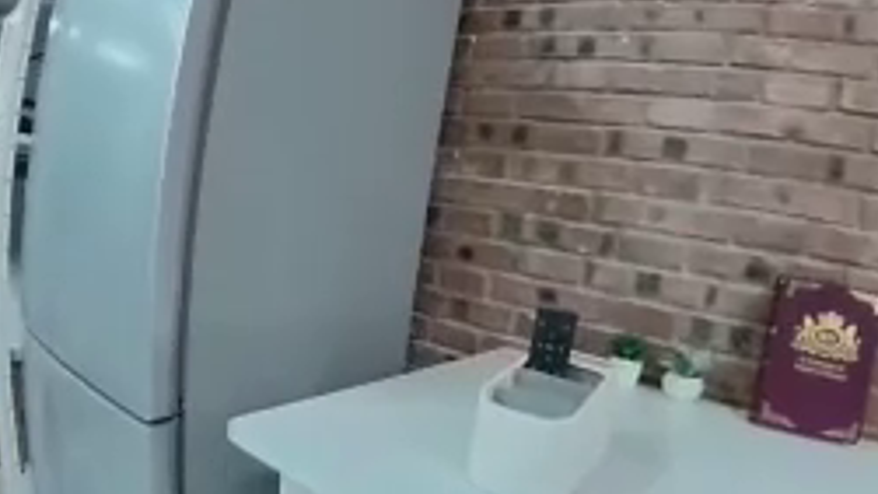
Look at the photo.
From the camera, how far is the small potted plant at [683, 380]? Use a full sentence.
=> Relative to the camera, the small potted plant at [683, 380] sits at a depth of 796 mm.
